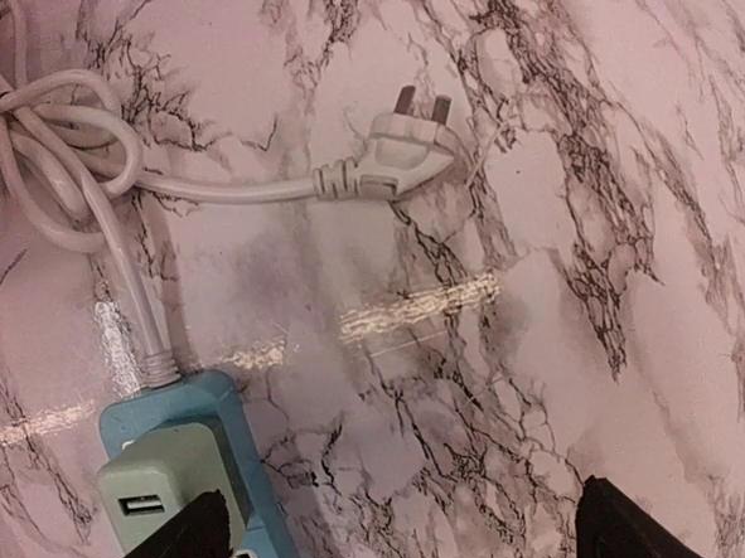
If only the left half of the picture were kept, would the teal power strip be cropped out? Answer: no
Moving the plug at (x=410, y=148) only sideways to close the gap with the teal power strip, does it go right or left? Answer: left
